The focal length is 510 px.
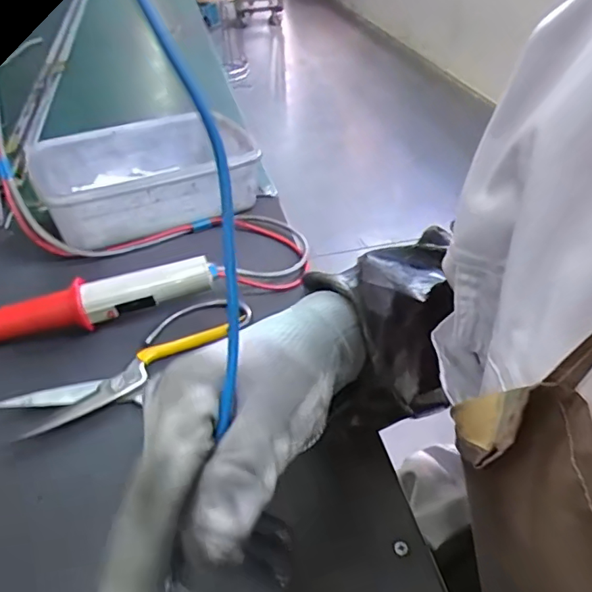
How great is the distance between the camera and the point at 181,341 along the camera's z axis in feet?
1.359

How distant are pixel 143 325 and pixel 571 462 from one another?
340 millimetres

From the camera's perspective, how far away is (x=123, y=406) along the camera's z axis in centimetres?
37.2

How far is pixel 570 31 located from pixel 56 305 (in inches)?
15.35

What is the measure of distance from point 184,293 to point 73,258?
14.4 centimetres

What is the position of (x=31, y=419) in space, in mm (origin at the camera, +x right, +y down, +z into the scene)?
(-185, 86, 360)

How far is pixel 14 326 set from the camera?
411mm

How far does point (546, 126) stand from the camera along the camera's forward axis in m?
0.211

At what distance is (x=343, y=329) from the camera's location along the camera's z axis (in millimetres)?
258

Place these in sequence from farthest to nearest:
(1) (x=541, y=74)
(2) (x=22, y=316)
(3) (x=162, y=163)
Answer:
(3) (x=162, y=163), (2) (x=22, y=316), (1) (x=541, y=74)

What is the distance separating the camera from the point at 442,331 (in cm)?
28.9

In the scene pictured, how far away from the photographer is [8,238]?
53.5cm

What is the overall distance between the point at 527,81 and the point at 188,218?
1.222 ft

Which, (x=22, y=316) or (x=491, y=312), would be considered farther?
(x=22, y=316)

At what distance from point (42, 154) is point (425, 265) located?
0.442 meters

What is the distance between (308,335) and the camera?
0.777 feet

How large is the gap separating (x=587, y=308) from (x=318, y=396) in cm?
10.9

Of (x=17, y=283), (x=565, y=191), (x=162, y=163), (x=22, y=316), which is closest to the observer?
(x=565, y=191)

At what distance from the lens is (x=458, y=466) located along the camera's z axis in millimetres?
419

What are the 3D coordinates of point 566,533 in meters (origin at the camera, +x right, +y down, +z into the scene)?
(0.083, 0.073, 0.158)

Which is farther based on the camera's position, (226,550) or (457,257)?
(457,257)

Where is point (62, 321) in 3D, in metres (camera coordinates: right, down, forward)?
(-0.191, 0.021, 0.422)

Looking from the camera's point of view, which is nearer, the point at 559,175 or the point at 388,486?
the point at 559,175
